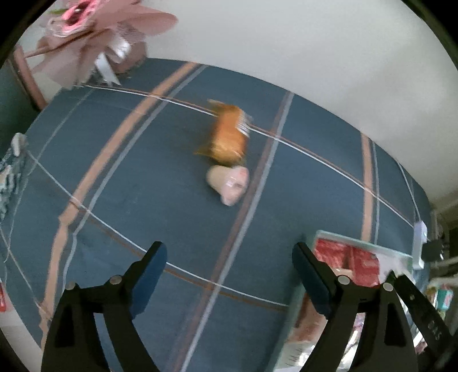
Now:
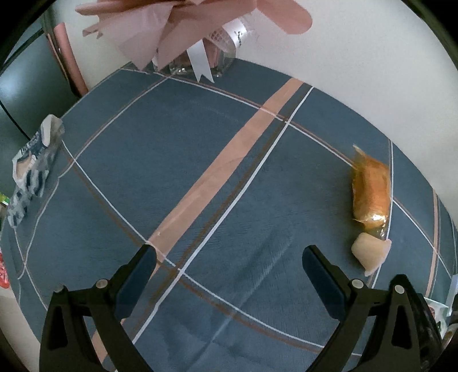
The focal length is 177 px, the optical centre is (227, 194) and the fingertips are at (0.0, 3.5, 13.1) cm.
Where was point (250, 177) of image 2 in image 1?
[130, 143]
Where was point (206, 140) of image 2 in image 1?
[107, 127]
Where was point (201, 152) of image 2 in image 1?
[103, 135]
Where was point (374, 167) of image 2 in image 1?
[230, 111]
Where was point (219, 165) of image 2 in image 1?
[113, 141]
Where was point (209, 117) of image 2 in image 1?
[112, 111]
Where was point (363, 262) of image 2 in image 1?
[216, 189]
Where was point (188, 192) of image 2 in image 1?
[93, 160]
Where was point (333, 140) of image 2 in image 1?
[206, 102]
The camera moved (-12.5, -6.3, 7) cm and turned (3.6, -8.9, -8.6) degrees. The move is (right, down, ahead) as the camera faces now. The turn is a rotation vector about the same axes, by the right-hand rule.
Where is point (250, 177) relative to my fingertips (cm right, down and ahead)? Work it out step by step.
Match in image 1: (130, 143)
Lens distortion: too large to triangulate
Estimated depth ≈ 18.8 cm
Right of the camera = (x − centre x) × depth ÷ focal length = (250 − 227) × 18.8 ÷ 177 = 2.4 cm
Down from the camera = (y − centre y) × depth ÷ focal length = (177 − 194) × 18.8 ÷ 177 = -1.8 cm
Offset = (right, down, depth) − fingertips = (2.4, -1.8, 18.8) − (0.0, 3.5, 13.1) = (2.4, -5.3, 5.7) cm
Between the fingers? no
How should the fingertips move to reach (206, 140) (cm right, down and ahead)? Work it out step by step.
Match in image 1: (107, 127)
Lens distortion: too large to triangulate
Estimated depth ≈ 20.7 cm
Right of the camera ≈ -2.5 cm
Down from the camera ≈ -6.5 cm
Offset = (right, down, depth) − fingertips = (-2.5, -6.5, 20.7) − (0.0, 3.5, 13.1) = (-2.5, -10.0, 7.6) cm
Between the fingers? no
